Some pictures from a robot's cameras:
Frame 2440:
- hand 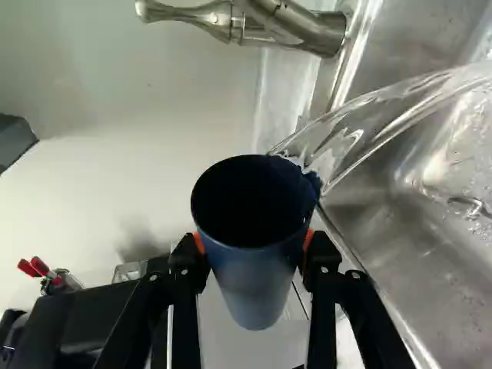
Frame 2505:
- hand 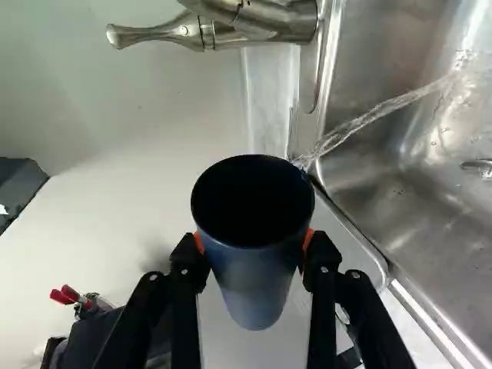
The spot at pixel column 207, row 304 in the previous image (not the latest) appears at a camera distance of 0.410 m.
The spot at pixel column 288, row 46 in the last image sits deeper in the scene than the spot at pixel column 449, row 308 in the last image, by 0.136 m.
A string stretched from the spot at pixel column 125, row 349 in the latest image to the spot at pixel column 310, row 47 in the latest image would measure 0.385 m.
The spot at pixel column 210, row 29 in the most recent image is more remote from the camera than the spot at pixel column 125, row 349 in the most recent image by 0.142 m.
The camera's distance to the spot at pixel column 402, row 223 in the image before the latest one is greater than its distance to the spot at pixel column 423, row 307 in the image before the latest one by 0.097 m.
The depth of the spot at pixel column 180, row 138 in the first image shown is 0.417 m.
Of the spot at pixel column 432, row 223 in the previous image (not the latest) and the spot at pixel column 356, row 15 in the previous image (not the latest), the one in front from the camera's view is the spot at pixel column 356, row 15 in the previous image (not the latest).
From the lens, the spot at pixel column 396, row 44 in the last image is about 0.265 m away.
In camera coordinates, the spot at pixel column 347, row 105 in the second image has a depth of 0.310 m.
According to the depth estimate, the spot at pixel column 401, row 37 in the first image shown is 0.243 m from the camera.
